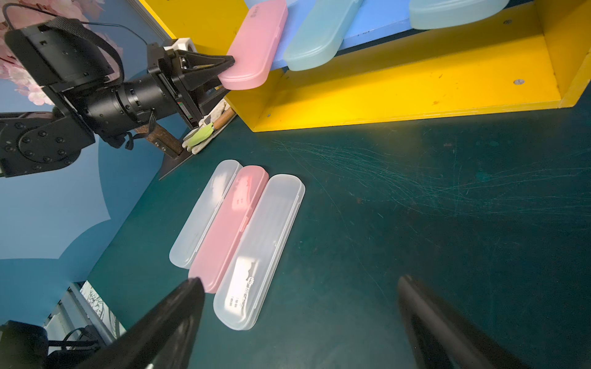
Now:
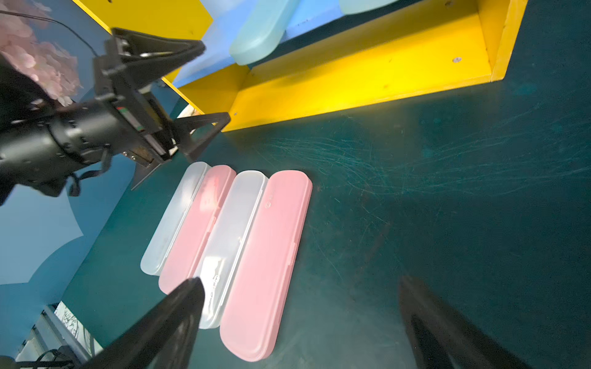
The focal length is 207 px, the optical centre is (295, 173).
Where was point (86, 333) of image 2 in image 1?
[112, 316]
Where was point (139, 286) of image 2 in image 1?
[165, 277]
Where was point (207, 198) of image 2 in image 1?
[240, 197]
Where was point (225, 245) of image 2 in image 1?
[259, 247]
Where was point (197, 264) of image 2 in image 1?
[229, 263]
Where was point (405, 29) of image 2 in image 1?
[458, 45]
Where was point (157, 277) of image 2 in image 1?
[187, 270]
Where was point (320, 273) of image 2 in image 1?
[361, 289]
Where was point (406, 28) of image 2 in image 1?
[458, 44]
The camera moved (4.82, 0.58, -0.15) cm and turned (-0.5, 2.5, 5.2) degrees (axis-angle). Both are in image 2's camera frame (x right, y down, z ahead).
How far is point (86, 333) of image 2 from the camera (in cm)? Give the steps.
Match in image 1: (112, 316)
Lens distortion: small, but non-square pixels can throw off triangulation
Depth by eye ~ 40.8 cm
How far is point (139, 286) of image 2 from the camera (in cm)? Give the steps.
Match in image 1: (165, 277)
Lens distortion: small, but non-square pixels can throw off triangulation
Depth by eye ~ 39.9 cm
